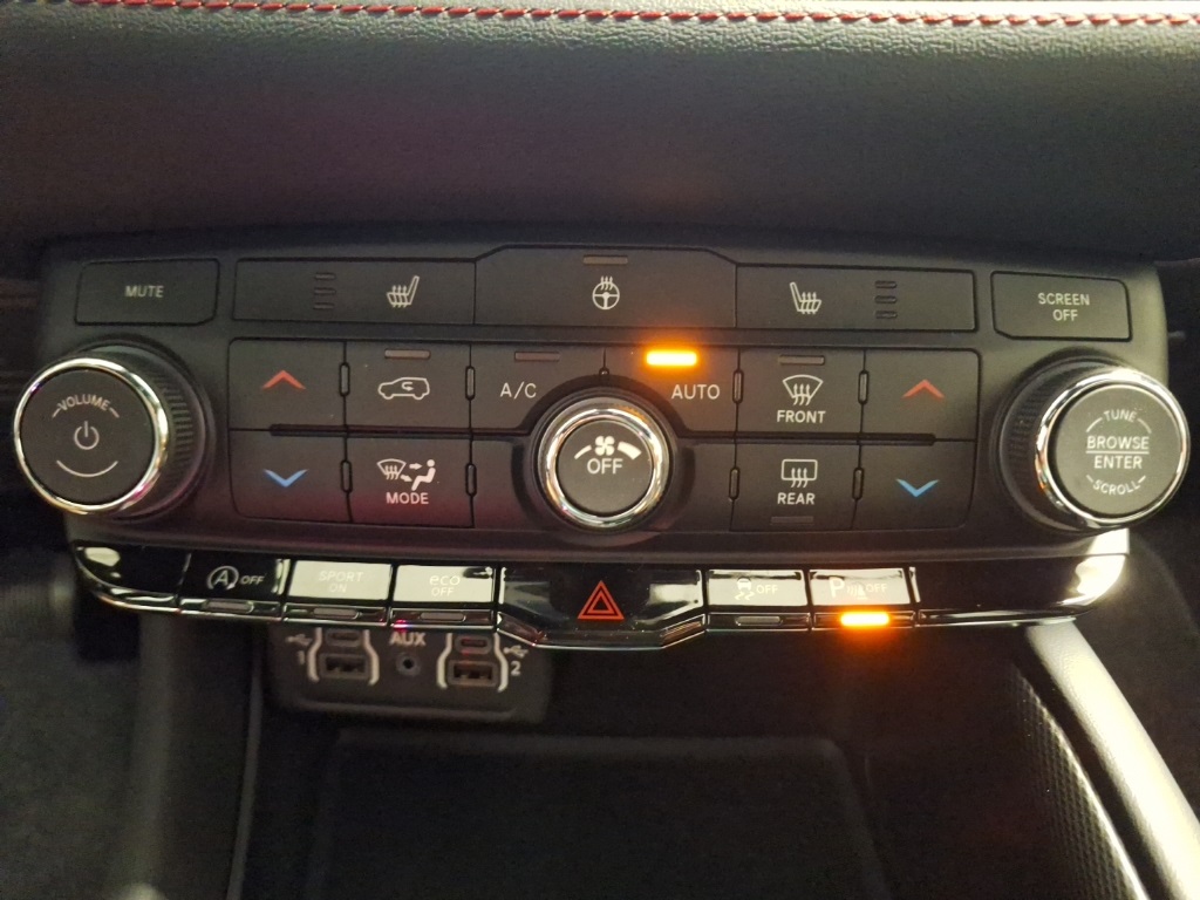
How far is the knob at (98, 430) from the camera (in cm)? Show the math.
Edge pixels: (13, 430), (207, 430)
Actual span ≈ 5.1 cm
Span in pixels = 207 − 13 = 194 px
Focal length ≈ 800 px
Distance = focal length × actual span / span in pixels = 800 × 5.1 / 194 = 21.0 cm
